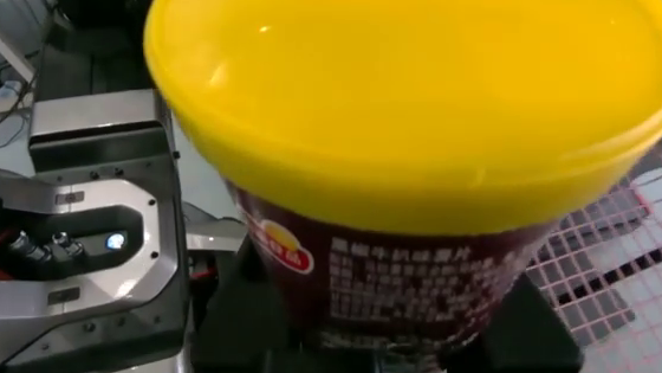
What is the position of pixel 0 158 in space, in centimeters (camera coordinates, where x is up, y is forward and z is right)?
(10.1, 136.5, -117.3)

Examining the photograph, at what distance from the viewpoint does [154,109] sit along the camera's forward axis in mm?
422

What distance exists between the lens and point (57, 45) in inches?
18.00

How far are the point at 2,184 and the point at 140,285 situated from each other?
165mm

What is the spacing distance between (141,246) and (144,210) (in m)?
0.04

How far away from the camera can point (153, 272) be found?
367 millimetres

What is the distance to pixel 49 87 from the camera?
0.43 meters

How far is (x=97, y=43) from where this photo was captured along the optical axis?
0.46 m

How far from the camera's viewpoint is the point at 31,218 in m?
0.37

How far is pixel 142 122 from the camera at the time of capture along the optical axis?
414mm

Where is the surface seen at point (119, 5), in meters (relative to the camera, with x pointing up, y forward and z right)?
(0.217, 0.458, -0.253)

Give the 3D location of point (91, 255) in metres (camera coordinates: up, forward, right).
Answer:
(-0.068, 0.385, -0.238)

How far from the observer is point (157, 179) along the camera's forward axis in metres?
0.41

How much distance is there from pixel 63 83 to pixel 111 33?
8.4 cm

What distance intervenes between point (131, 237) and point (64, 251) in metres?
0.07

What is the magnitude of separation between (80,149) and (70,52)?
13.3 cm

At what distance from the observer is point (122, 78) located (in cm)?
44.2

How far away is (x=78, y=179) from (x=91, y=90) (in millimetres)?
103
